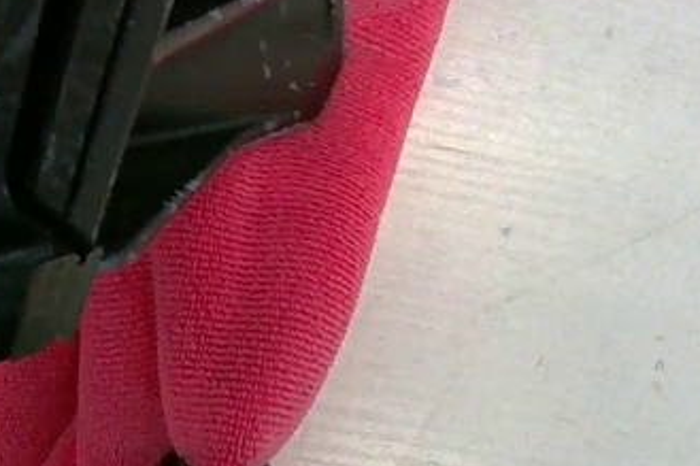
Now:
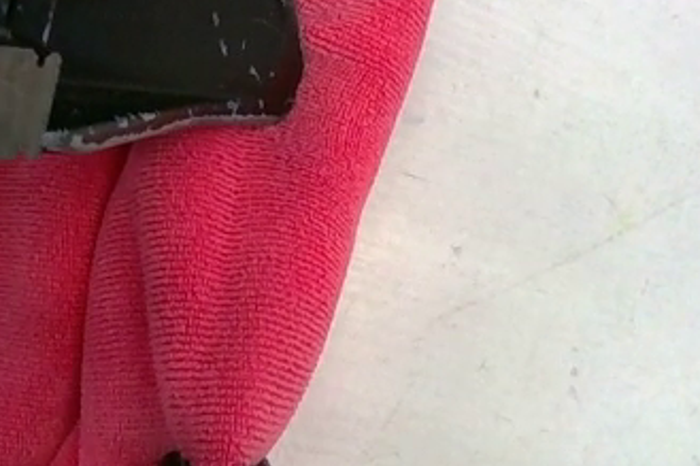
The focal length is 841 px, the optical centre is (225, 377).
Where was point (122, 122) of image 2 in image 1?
moved
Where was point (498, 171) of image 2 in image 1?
[559, 133]
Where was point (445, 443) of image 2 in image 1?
[495, 450]
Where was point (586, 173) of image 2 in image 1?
[677, 125]
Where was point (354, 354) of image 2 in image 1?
[382, 355]
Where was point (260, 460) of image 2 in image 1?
on the gripper
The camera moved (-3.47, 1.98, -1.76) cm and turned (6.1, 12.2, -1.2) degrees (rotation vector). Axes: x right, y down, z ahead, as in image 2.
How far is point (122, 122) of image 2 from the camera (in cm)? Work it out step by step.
In image 1: it moved, so can't triangulate
Estimated depth ~ 11.0 cm
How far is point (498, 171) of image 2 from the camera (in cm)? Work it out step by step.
In image 1: (559, 133)
Lens distortion: small
With the camera's turn undone = (559, 133) rotated by (-6.1, -12.2, 1.2) degrees = (363, 243)
Disparity in x = 363 - 498 = -135 px
Pixels from centre = 363 - 225 = 138 px
Depth = (focal length * move right - pixels from centre * move ahead) / disparity = (841 * (-3.47) - 138 * (-1.76)) / (-135) = (-2918.27 - (-242.88)) / (-135) = -2675.39 / (-135) = 19.8 cm
